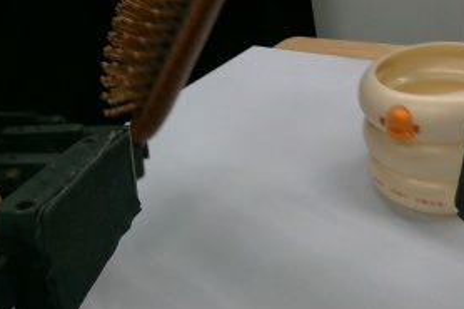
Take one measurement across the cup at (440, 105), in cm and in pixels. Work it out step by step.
Actual span: about 12.4 cm
Endpoints: (440, 42), (440, 212)
Apparent span = 212 - 42 = 170 px
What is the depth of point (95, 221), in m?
0.075
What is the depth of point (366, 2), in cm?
155.6
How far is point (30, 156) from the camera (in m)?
0.216
